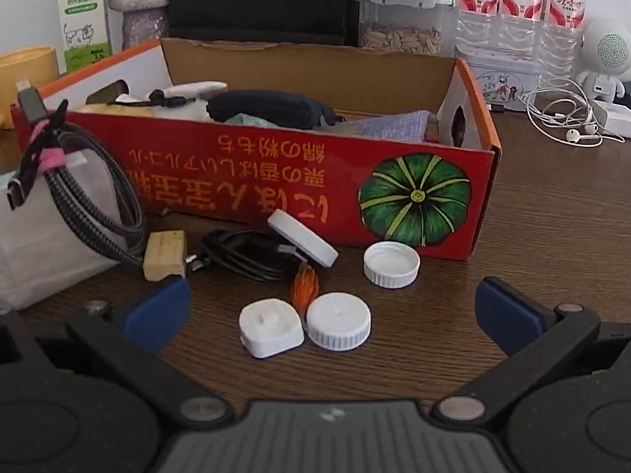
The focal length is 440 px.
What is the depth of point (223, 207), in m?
0.258
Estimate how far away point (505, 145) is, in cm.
40.7
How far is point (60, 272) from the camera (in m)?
0.192
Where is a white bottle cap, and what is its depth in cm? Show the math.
Pixel: (338, 318)
Endpoints: (306, 321), (371, 321)
Size in the image = 371 − 306 = 65 px
Actual size ≈ 2.9 cm
Distance from the camera = focal length × actual size / size in the image = 440 × 2.9 / 65 = 19.6 cm
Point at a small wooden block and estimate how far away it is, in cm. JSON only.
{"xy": [164, 256], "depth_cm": 22.0}
